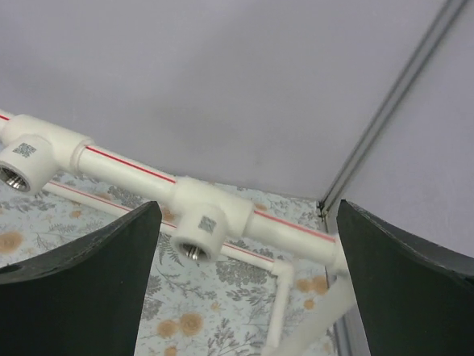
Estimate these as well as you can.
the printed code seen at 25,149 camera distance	9.1 inches
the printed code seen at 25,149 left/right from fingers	left by 6.5 inches
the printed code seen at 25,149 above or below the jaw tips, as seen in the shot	above
